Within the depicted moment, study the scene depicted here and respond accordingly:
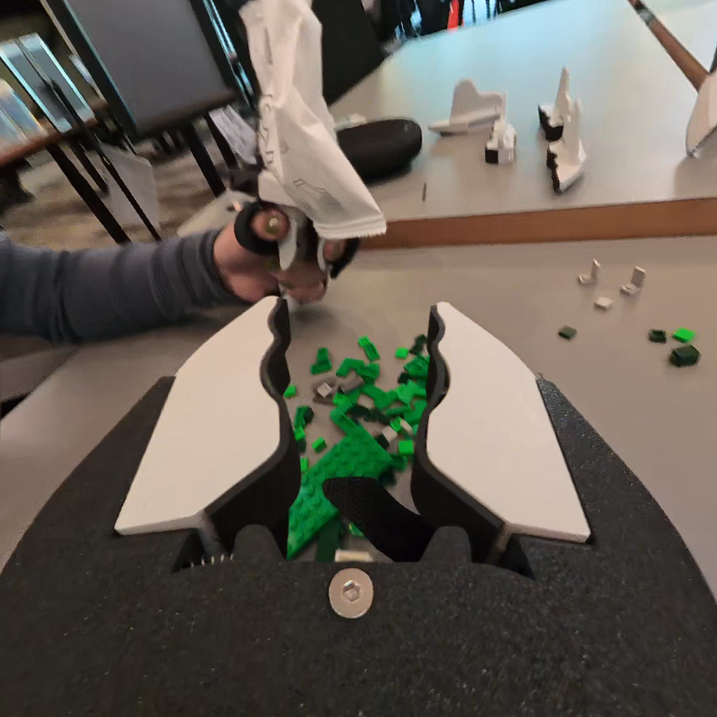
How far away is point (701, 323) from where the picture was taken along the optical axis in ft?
0.747

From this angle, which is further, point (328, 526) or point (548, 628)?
point (328, 526)

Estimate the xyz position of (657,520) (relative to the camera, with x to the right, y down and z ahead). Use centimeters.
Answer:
(4.9, 2.6, 6.5)

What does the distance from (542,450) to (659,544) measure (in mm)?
21

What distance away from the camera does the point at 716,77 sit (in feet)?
0.903

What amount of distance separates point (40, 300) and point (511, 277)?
1.405ft

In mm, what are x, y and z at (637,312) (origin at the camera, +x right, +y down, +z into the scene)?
(180, -31, 245)

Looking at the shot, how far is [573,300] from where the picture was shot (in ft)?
0.875

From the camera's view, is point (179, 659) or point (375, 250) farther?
point (375, 250)

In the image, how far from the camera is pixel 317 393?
0.268m

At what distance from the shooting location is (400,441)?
0.222 meters

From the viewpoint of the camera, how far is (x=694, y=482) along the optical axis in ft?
0.575

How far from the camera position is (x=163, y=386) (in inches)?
3.48

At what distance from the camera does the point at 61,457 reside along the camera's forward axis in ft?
0.975

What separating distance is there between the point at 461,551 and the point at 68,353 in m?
0.514

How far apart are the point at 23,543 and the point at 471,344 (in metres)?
0.098

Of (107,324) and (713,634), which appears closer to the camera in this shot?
(713,634)

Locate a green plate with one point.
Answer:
(333, 471)
